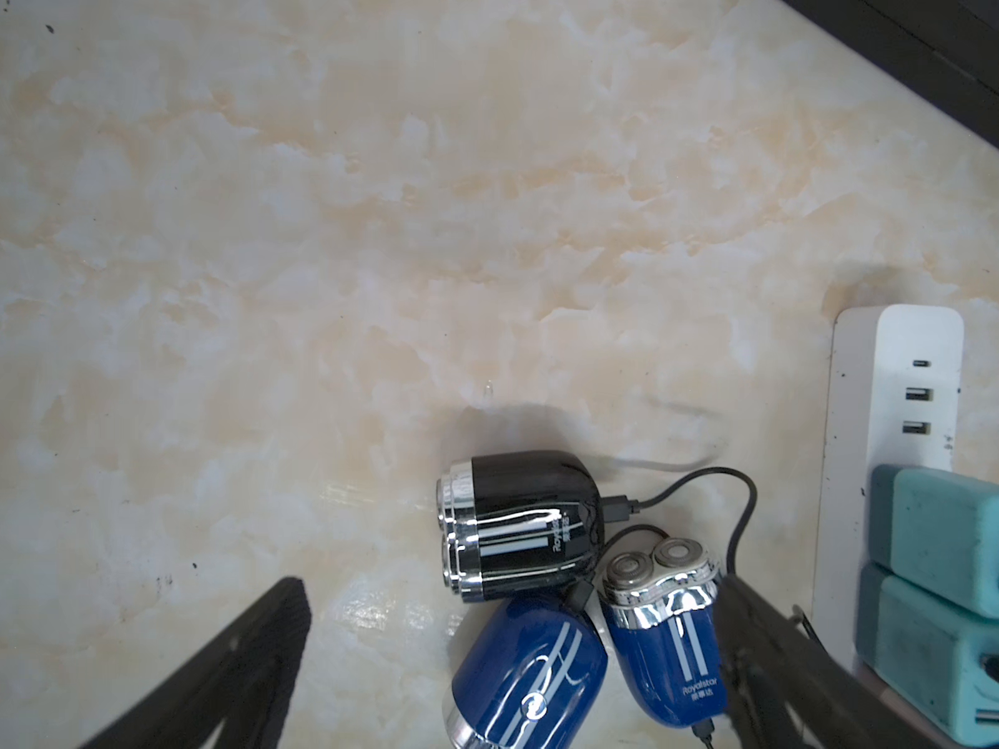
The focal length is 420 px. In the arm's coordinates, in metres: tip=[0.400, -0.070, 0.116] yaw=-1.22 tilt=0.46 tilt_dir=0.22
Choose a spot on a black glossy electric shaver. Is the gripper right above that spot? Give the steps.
Black glossy electric shaver: pixel (522, 525)
Spot straight below the gripper: (500, 497)
Error right in the image ≈ 0.009 m
Error up in the image ≈ -0.011 m
Image right, in the arm's axes = (cos(yaw), sin(yaw)) = (cos(-1.22), sin(-1.22)) = (0.344, -0.939)
Image up, in the arm's axes = (-sin(yaw), cos(yaw)) = (0.939, 0.344)
Move = error right × image right + error up × image up = 0.009 × (0.344, -0.939) + (-0.011) × (0.939, 0.344) = (-0.007, -0.012) m
New position = tip + move = (0.400, -0.070) + (-0.007, -0.012) = (0.393, -0.082) m
Distance to move = √((-0.007)² + (-0.012)²) = 0.014 m
Lined up (within 0.02 m)? 0.014 < 0.02, so yes
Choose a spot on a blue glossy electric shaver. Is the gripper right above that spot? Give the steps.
Blue glossy electric shaver: pixel (666, 622)
Spot straight below the gripper: (500, 497)
Error right in the image ≈ 0.068 m
Error up in the image ≈ -0.048 m
Image right, in the arm's axes = (cos(yaw), sin(yaw)) = (cos(-1.22), sin(-1.22)) = (0.344, -0.939)
Image up, in the arm's axes = (-sin(yaw), cos(yaw)) = (0.939, 0.344)
Move = error right × image right + error up × image up = 0.068 × (0.344, -0.939) + (-0.048) × (0.939, 0.344) = (-0.022, -0.080) m
New position = tip + move = (0.400, -0.070) + (-0.022, -0.080) = (0.378, -0.150) m
Distance to move = √((-0.022)² + (-0.080)²) = 0.083 m
Lined up (within 0.02 m)? 0.083 ≥ 0.02, so no
